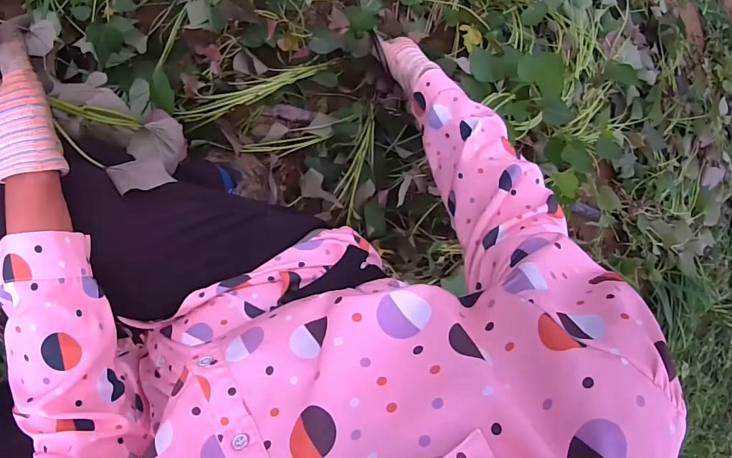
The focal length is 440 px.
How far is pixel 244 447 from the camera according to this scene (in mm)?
228

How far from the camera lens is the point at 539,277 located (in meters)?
0.26

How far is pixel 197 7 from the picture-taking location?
53.0cm

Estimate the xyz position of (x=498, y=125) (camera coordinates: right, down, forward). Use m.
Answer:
(0.156, -0.116, 0.480)

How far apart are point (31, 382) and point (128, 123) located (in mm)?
286

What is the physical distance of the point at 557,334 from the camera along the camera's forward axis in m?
0.21

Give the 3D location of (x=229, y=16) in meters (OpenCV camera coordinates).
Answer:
(-0.143, -0.256, 0.464)

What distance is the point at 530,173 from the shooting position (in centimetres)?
44.0

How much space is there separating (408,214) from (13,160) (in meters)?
0.56

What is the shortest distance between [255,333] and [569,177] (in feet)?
2.04

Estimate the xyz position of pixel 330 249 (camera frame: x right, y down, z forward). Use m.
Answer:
(-0.035, 0.020, 0.427)

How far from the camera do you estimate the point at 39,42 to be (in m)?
0.26

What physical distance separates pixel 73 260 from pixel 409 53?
45.6 centimetres

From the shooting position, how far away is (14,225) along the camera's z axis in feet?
0.81

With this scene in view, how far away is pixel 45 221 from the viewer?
25.7 centimetres

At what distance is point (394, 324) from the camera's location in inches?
9.91

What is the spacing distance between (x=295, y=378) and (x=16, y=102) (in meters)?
0.27
